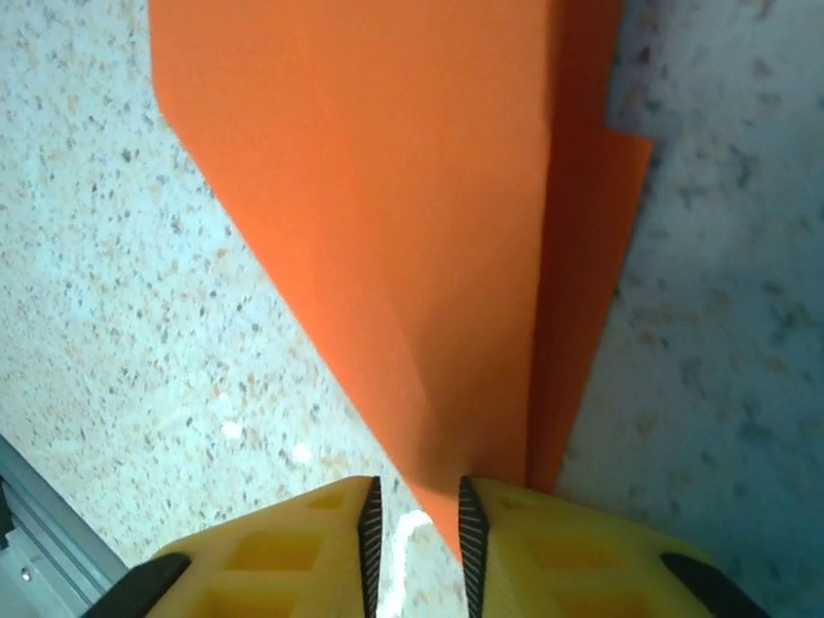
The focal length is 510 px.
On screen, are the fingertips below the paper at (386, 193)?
Yes
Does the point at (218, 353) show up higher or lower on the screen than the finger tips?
Higher
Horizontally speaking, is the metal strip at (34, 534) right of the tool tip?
No
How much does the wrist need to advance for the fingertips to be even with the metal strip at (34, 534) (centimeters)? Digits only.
15.2
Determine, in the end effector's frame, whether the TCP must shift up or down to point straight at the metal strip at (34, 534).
down
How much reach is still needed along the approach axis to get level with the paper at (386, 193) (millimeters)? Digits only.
16
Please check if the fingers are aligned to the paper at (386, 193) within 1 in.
No
